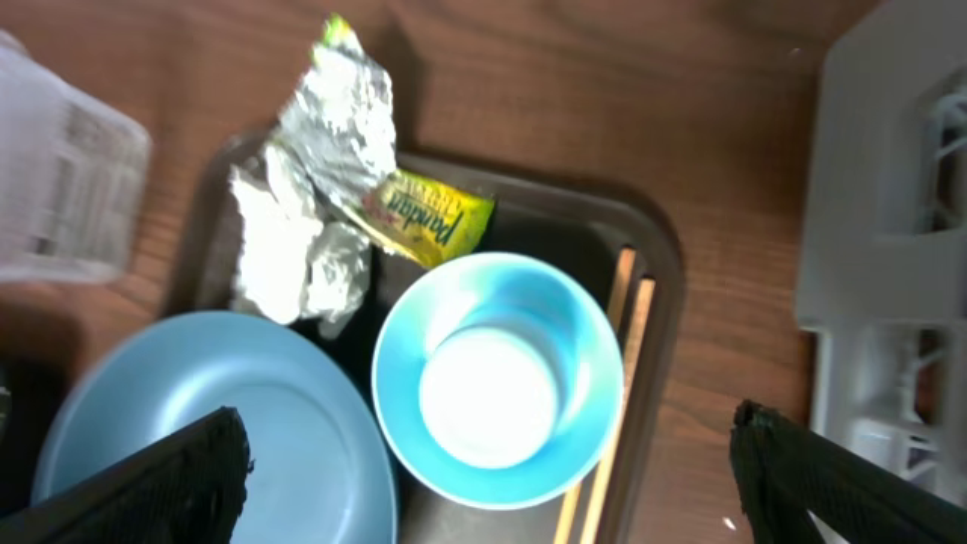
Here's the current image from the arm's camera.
**Question:** aligned with the small light-blue bowl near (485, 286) within 20 mm?
(A) No
(B) Yes
**Answer:** A

**Question:** How far in front of the end effector tip, along its axis, is the small light-blue bowl?
(A) 989 mm
(B) 153 mm
(C) 285 mm
(D) 531 mm
**Answer:** B

